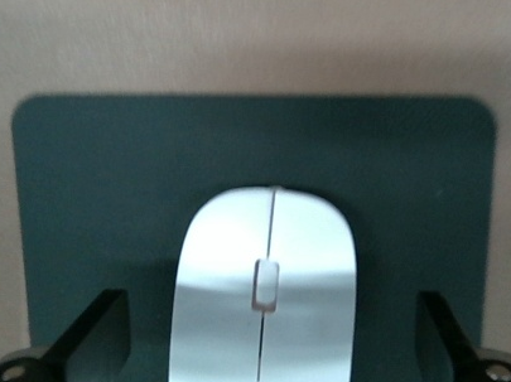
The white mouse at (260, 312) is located 0.9 centimeters from the end effector's fingertips.
